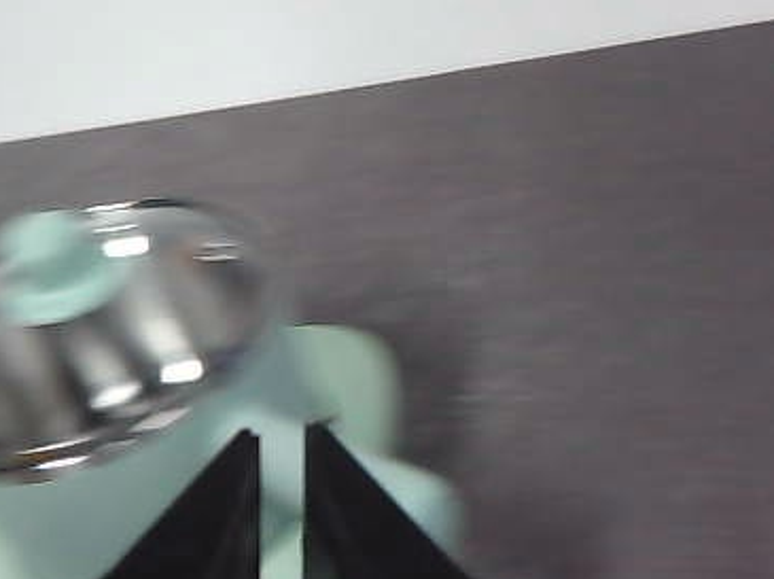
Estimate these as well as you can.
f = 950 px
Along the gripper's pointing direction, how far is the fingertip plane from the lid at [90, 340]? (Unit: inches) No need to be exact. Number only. 9
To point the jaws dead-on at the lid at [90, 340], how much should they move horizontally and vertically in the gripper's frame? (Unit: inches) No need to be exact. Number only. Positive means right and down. (-3, 4)
